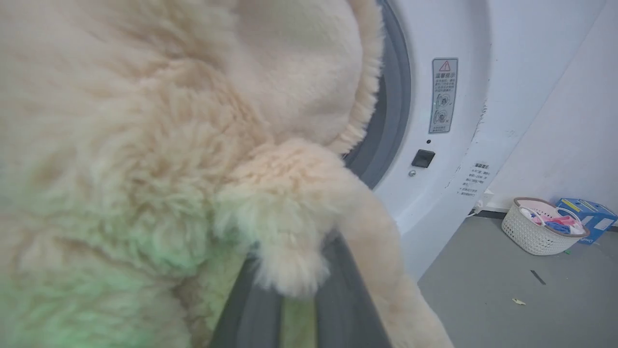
<question>I want to know how far pixel (x=525, y=69) is from the camera. (Unit: cm)</question>
<answer>21.7</answer>
<question>Say whether pixel (x=533, y=245) sits closer to the lens than pixel (x=503, y=307) does. (Y/N)</question>
<answer>N</answer>
<question>Is pixel (x=534, y=184) or is pixel (x=439, y=114) the farther one from the camera?</question>
<answer>pixel (x=534, y=184)</answer>
<question>Would you say pixel (x=438, y=228) sits under 10 cm away from the camera? (Y/N)</question>
<answer>N</answer>
<question>What's the depth of pixel (x=552, y=180) in this frame in cm?</question>
<answer>104.0</answer>
<question>In the actual world, pixel (x=534, y=184) is how far from pixel (x=439, y=114) in cm?</question>
<answer>122.4</answer>
<question>In the actual world, pixel (x=533, y=245) is how far from pixel (x=503, y=307) in cm?</question>
<answer>43.3</answer>
